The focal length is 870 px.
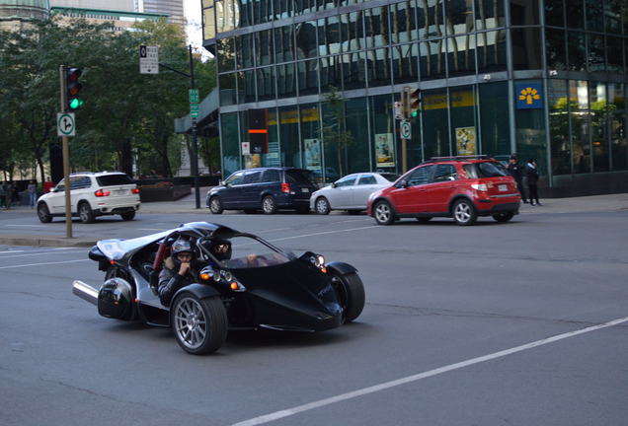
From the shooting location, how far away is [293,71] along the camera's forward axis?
4375 cm

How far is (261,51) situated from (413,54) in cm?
1023

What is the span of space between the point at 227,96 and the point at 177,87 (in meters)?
8.26

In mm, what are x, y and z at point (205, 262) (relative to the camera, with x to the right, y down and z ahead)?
(-1075, 496, 8625)

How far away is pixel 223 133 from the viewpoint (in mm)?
48281

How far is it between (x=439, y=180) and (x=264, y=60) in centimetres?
2480

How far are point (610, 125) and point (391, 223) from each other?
1838 centimetres

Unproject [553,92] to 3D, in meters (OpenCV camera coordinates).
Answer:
(9.68, -4.89, 35.09)

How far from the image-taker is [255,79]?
45938mm

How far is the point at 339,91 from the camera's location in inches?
1635

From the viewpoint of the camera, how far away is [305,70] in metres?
43.2

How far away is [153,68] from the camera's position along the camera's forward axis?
37781 mm

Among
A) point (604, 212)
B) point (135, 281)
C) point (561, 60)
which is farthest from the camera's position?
point (561, 60)

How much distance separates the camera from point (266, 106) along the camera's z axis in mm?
45281

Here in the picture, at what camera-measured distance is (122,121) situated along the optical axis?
52656 mm

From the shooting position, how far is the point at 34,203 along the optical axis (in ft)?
179

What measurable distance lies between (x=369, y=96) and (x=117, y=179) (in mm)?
13573

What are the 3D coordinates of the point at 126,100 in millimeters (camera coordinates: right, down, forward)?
(-11178, -6754, 51844)

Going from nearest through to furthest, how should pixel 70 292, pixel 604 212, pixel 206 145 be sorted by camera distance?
pixel 70 292 → pixel 604 212 → pixel 206 145

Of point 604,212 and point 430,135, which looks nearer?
point 604,212

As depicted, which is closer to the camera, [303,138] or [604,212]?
[604,212]

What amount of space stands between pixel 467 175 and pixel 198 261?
47.1 feet

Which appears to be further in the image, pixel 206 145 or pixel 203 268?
pixel 206 145
